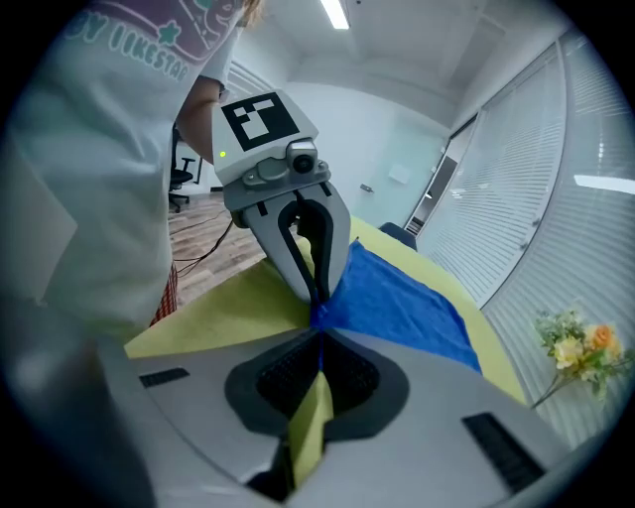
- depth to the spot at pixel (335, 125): 1.98m
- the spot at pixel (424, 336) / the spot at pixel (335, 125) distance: 2.84m
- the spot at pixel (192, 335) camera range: 0.08m
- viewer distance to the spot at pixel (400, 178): 1.90m
